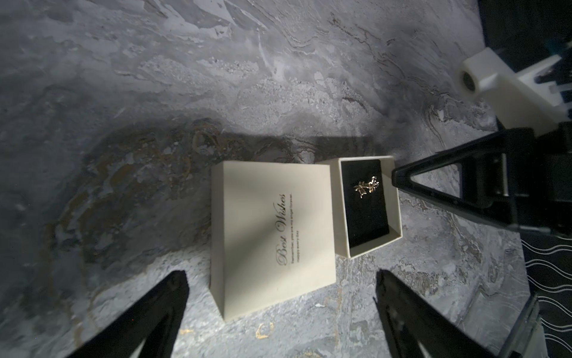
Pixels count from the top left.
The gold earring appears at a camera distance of 19.0 centimeters.
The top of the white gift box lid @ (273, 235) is 3.6 centimeters above the table.
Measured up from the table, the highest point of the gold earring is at 1.8 centimeters.
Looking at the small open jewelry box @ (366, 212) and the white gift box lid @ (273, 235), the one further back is the small open jewelry box.
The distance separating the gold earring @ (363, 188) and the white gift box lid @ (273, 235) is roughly 11.0 centimeters.
